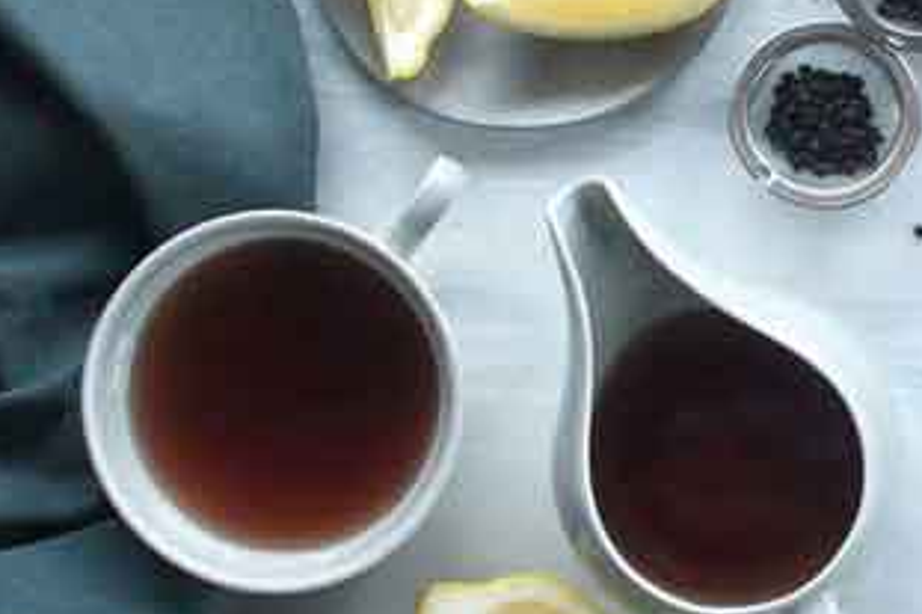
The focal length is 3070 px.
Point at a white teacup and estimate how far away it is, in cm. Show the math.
Location: (152, 487)
Endpoints: (158, 553), (440, 158)
Span in pixels = √((440 − 158)² + (553 − 158)²) = 485 px
Real span ≈ 10.4 cm
Depth = focal length × real span / span in pixels = 3070 × 10.4 / 485 = 65.8 cm
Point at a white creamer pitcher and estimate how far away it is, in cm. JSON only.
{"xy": [644, 298], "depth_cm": 65.9}
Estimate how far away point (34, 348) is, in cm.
66.8
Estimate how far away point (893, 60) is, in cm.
70.0
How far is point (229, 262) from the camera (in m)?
0.665
